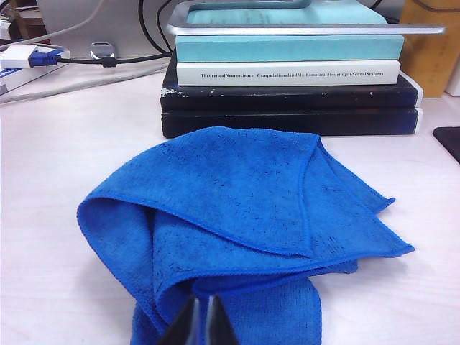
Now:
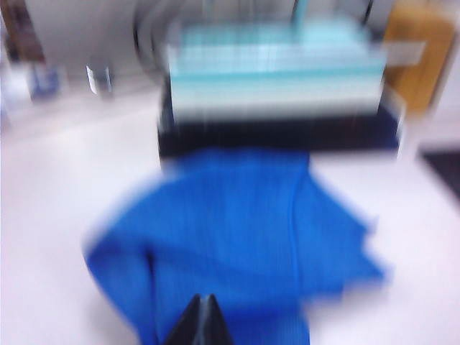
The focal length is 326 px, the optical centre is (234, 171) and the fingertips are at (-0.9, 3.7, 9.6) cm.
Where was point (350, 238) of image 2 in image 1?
[365, 214]
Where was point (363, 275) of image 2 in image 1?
[381, 250]
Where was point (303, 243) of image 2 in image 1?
[315, 215]
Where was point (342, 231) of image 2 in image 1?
[357, 206]
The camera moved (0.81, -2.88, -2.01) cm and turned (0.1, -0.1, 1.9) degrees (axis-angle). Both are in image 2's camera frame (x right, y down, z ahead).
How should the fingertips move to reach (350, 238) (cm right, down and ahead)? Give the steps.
In image 1: (365, 214)
Lens distortion: small
Without the rotation = (365, 214) rotated by (-0.1, 0.1, -1.9) degrees = (367, 210)
Parallax in y = 210 - 238 = -28 px
Pixels from centre = 210 - 171 = 39 px
Depth = (focal length · move down - pixels from centre · move ahead) / parallax = (326 · (-2.88) - 39 · (-2.01)) / (-28) = (-938.88 - (-78.39)) / (-28) = -860.49 / (-28) = 30.7 cm
Right of the camera = (x - centre x) · depth / focal length = (350 - 234) · 30.7 / 326 = 10.9 cm
Down from the camera = (y - centre y) · depth / focal length = (238 - 171) · 30.7 / 326 = 6.3 cm
From the fingertips = (right, down, depth) - fingertips = (10.9, 6.3, 30.7) - (-0.9, 3.7, 9.6) = (11.8, 2.6, 21.1) cm
Would the fingertips close on that exact spot? no
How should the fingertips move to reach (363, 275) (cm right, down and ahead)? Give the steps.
In image 1: (381, 250)
Lens distortion: small
Without the rotation = (381, 250) rotated by (-0.1, 0.1, -1.9) degrees = (384, 246)
Parallax in y = 246 - 275 = -29 px
Pixels from centre = 246 - 171 = 75 px
Depth = (focal length · move down - pixels from centre · move ahead) / parallax = (326 · (-2.88) - 75 · (-2.01)) / (-29) = (-938.88 - (-150.75)) / (-29) = -788.13 / (-29) = 27.2 cm
Right of the camera = (x - centre x) · depth / focal length = (363 - 234) · 27.2 / 326 = 10.8 cm
Down from the camera = (y - centre y) · depth / focal length = (275 - 171) · 27.2 / 326 = 8.7 cm
From the fingertips = (right, down, depth) - fingertips = (10.8, 8.7, 27.2) - (-0.9, 3.7, 9.6) = (11.7, 5.0, 17.6) cm
Would the fingertips close on that exact spot? no
